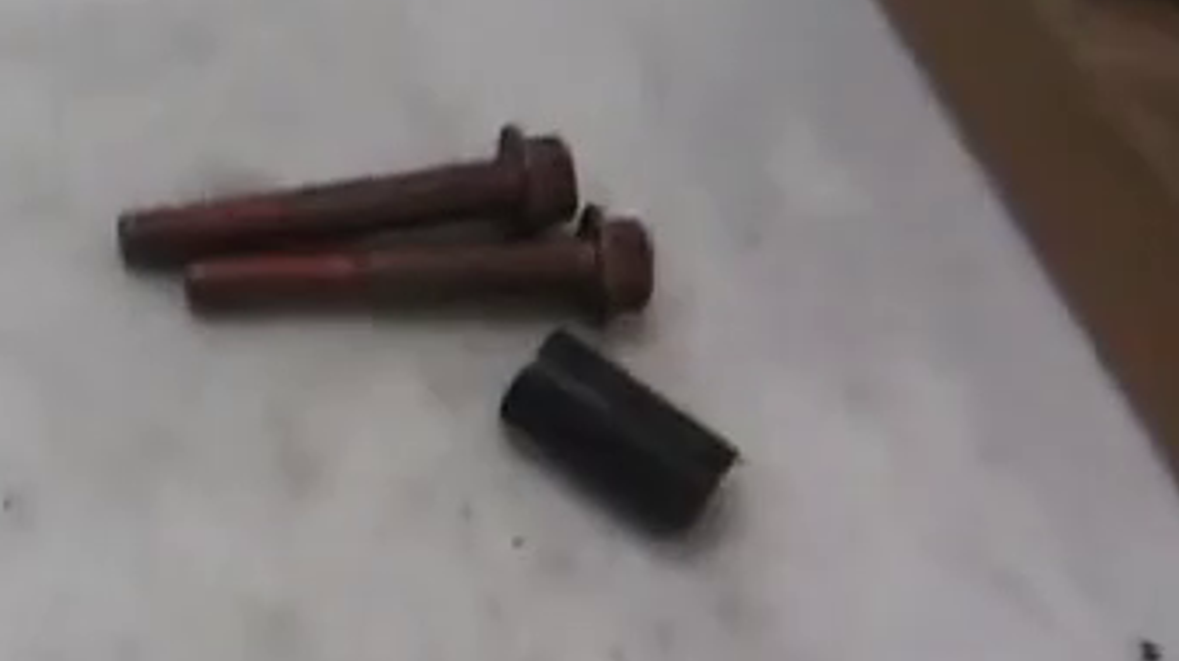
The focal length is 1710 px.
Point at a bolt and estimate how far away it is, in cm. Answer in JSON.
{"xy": [523, 189], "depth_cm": 27.4}
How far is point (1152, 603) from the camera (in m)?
0.27
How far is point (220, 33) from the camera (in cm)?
29.8
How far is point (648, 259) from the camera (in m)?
0.27
